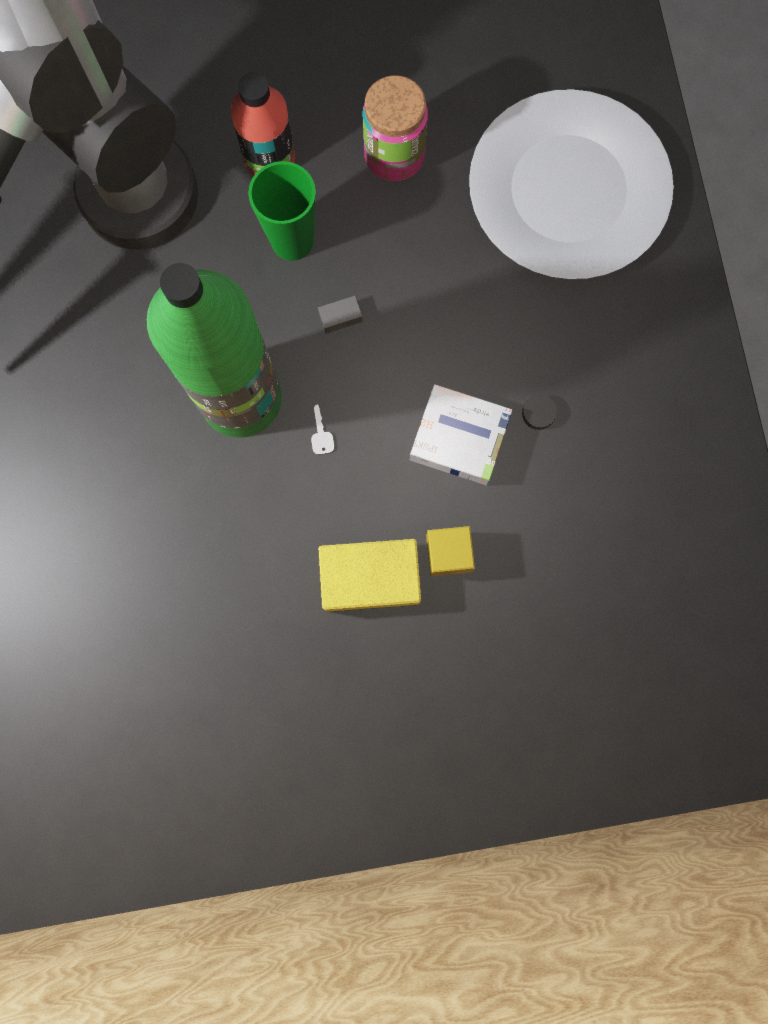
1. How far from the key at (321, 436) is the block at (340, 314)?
13.3 cm
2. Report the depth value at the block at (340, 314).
104.1 cm
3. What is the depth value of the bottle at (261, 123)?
98.4 cm
